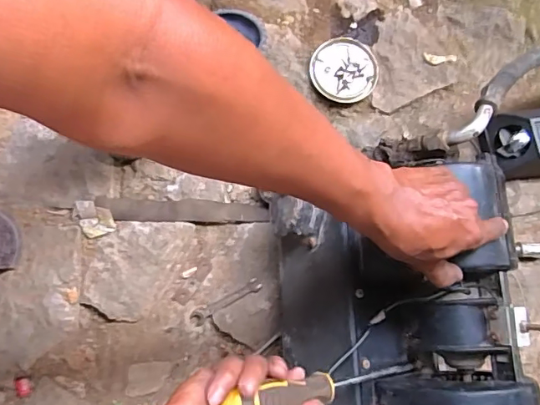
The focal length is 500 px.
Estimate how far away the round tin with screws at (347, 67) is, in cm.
78.3
